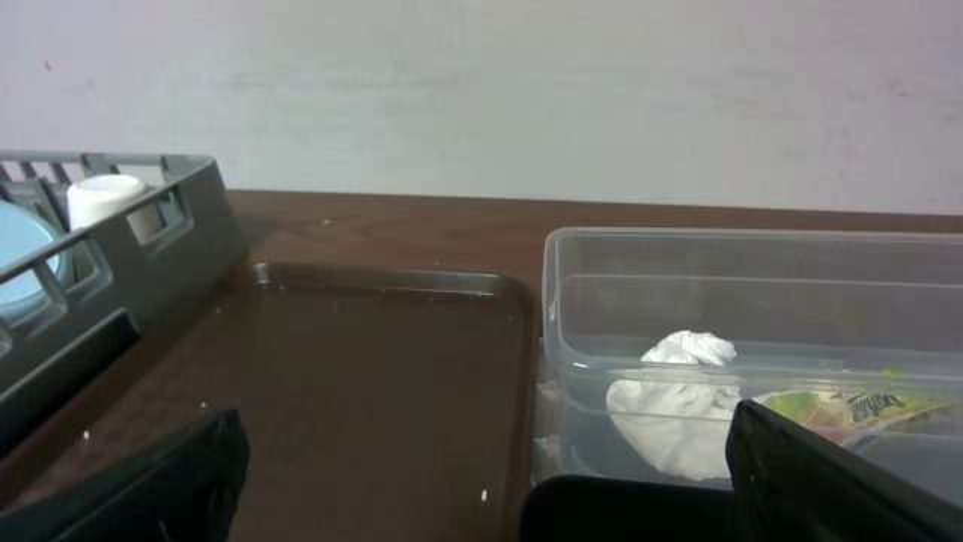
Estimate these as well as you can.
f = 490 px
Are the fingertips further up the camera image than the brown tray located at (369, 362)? no
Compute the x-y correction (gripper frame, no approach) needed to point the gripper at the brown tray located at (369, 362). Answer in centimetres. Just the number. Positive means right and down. -8.1, 14.0
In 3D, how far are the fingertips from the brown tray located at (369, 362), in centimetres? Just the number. 27.8
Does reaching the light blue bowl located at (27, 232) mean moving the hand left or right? left
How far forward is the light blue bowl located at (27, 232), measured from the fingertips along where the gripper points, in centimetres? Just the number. 24.6
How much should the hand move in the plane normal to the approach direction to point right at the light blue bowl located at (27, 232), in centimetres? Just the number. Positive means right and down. -31.8, 4.7
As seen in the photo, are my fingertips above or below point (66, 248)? below
